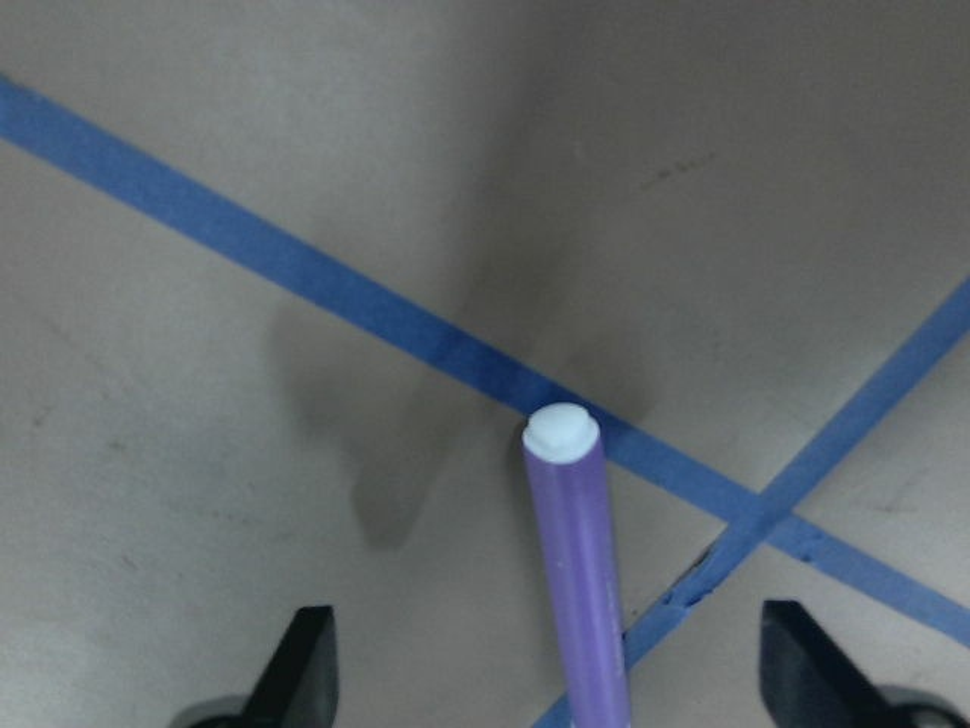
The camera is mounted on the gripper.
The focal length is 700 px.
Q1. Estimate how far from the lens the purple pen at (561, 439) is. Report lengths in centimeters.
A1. Approximately 13.9 cm.

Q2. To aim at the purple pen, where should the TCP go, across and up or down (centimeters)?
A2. Approximately 0.2 cm to the right and 4.5 cm up.

